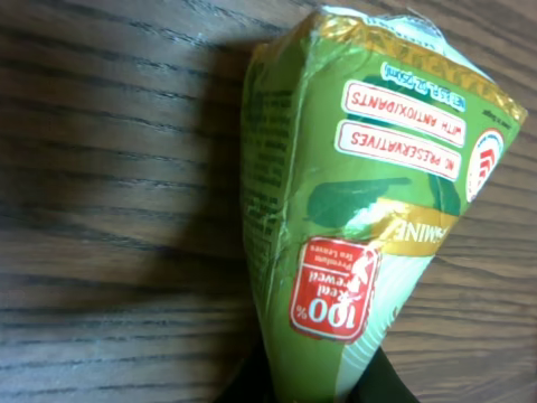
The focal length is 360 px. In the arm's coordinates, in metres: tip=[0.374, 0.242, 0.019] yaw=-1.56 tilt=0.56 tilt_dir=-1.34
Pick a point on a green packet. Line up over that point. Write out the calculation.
Green packet: pixel (380, 123)
Going straight down, the gripper lands at: (269, 287)
Offset right in the picture ≈ 0.001 m
Offset up in the picture ≈ 0.056 m
Picture right, in the arm's axes = (cos(yaw), sin(yaw)) = (cos(-1.56), sin(-1.56)) = (0.011, -1.000)
Picture up, in the arm's axes = (-sin(yaw), cos(yaw)) = (1.000, 0.011)
Move = offset right × picture right + offset up × picture up = 0.001 × (0.011, -1.000) + 0.056 × (1.000, 0.011) = (0.056, 0.000) m
Goal = tip + move = (0.374, 0.242) + (0.056, 0.000) = (0.430, 0.242) m
Distance to move = √(0.056² + 0.000²) = 0.056 m
Lined up before the move (within 0.02 m)? 0.056 ≥ 0.02, so no
